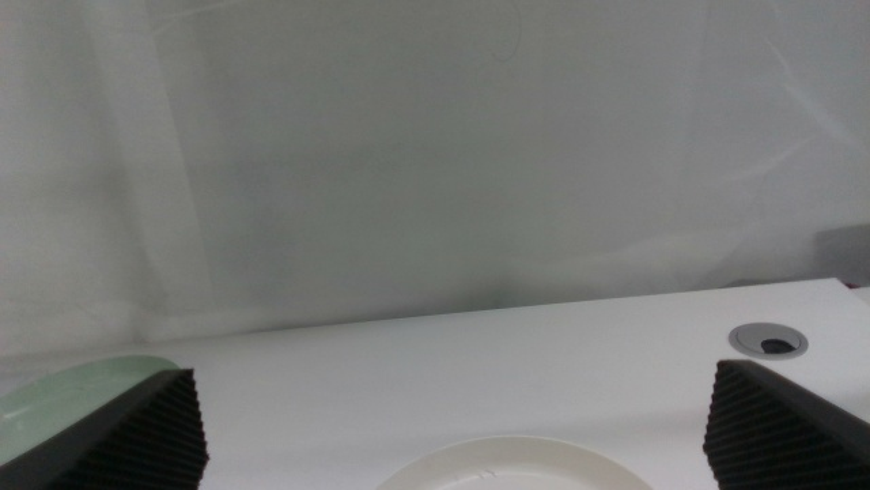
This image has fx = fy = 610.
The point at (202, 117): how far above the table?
Its height is 0.225 m.
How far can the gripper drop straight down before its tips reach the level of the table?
The tips are 0.203 m up.
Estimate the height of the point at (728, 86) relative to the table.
Its height is 0.186 m.
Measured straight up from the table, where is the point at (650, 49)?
It's 0.229 m up.
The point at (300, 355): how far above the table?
It's 0.000 m up.
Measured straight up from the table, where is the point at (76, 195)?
Its height is 0.168 m.
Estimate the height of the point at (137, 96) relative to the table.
Its height is 0.251 m.
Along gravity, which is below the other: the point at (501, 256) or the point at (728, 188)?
The point at (501, 256) is lower.
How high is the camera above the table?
It's 0.274 m up.
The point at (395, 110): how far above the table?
It's 0.208 m up.
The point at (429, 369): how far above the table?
It's 0.000 m up.
